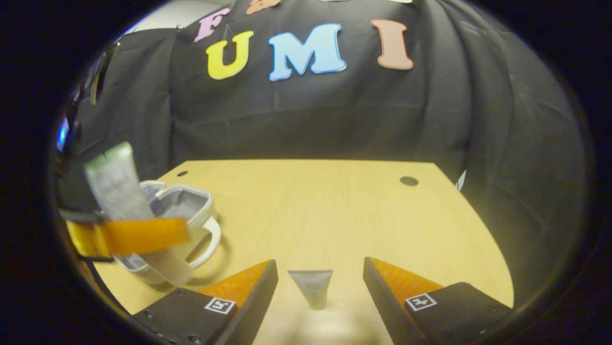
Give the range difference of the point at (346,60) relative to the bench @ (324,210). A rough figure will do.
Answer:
About 18cm.
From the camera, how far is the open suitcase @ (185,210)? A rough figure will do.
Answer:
About 39cm.
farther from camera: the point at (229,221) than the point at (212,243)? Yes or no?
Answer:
Yes.
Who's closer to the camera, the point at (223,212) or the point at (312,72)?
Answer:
The point at (223,212).
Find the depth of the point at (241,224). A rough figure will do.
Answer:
About 36cm.
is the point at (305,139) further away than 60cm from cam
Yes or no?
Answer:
Yes.
